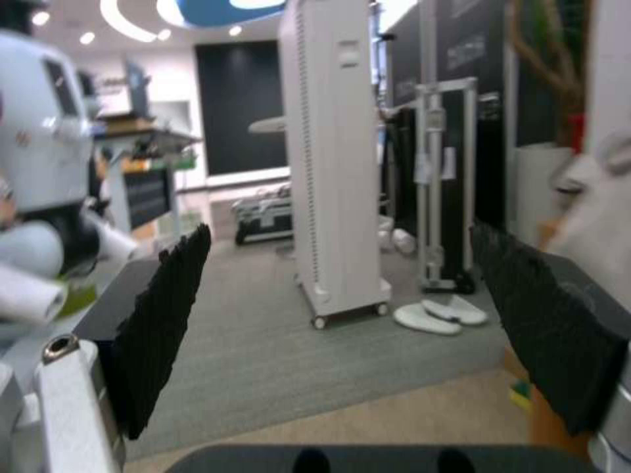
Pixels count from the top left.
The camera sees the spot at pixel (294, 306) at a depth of 1.62 metres.
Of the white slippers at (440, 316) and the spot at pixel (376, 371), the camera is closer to the spot at pixel (376, 371).
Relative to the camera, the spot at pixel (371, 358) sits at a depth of 1.16 metres.
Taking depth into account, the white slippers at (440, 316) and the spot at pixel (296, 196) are 0.80 metres apart.
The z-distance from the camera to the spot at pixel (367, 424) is 0.89 metres.
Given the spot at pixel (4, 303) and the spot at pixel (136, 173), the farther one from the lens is the spot at pixel (136, 173).
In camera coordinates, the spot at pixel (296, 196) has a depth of 1.64 metres.
